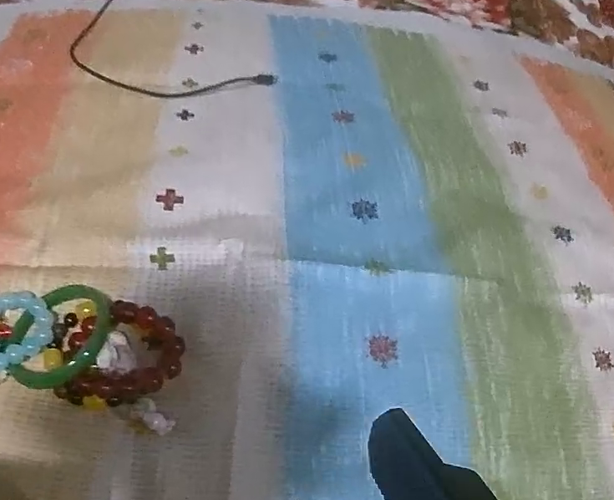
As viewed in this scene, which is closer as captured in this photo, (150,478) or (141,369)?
(150,478)

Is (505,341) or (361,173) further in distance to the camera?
(361,173)

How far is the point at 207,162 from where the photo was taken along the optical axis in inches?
15.51

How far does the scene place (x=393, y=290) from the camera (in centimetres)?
33.7

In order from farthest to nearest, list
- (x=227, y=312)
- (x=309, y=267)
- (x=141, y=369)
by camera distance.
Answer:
(x=309, y=267) → (x=227, y=312) → (x=141, y=369)

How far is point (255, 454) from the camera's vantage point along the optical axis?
255 mm

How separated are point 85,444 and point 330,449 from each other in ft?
0.437

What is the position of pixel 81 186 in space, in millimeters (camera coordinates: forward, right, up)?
(362, -169, 51)

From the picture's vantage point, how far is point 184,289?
1.033ft

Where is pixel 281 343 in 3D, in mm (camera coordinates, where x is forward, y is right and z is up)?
(300, -14, -54)

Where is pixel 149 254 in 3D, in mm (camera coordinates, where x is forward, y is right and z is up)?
(327, -103, -3)

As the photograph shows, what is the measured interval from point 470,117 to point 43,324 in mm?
443

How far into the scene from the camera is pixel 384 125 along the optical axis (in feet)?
1.519

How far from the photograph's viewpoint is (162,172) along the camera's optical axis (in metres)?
0.380

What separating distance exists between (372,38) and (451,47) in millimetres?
111

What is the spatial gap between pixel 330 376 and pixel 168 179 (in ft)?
0.629

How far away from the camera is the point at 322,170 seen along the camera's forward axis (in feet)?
1.334

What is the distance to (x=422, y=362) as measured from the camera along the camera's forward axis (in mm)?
309

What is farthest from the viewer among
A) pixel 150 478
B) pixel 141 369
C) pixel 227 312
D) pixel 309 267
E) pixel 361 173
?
pixel 361 173

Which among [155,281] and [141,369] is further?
[155,281]

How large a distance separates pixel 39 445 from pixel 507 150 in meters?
0.470

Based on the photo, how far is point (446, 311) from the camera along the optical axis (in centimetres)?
33.6

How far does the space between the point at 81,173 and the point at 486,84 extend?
0.458 m
